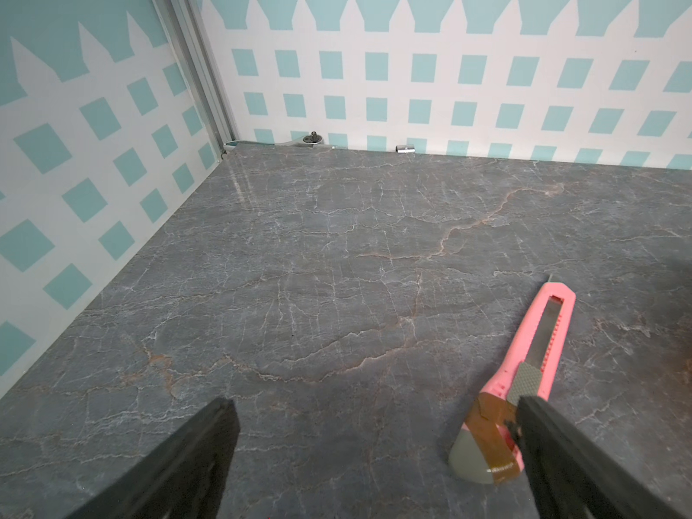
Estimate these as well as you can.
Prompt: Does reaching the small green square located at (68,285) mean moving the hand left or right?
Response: Left.

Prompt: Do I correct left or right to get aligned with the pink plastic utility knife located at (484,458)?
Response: Right.

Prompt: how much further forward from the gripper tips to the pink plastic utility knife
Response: 1.1in.

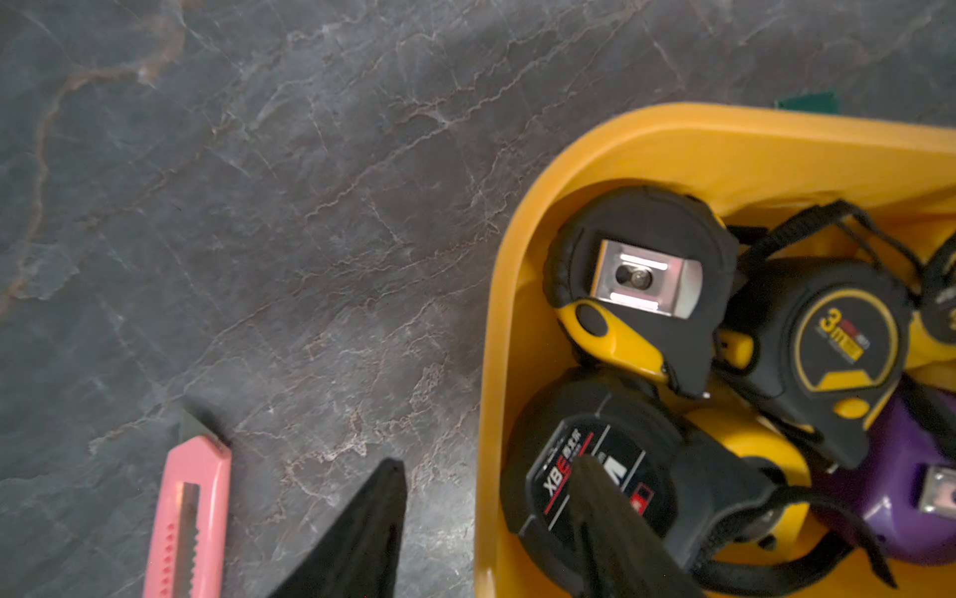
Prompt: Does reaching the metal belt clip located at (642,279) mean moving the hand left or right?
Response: Right.

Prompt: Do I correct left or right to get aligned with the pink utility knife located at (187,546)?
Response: Left.

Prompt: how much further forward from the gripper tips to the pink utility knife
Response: 0.6in.

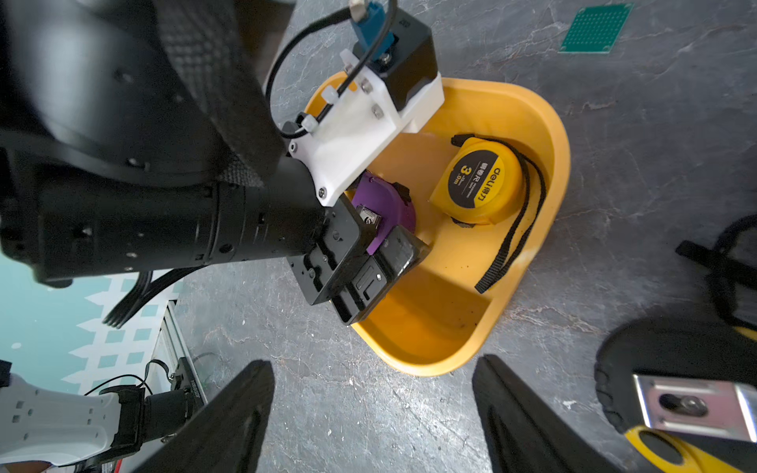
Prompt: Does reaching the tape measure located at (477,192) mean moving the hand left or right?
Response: Right.

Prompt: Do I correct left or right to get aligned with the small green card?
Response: Right.

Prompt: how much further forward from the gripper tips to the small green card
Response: 6.1in.

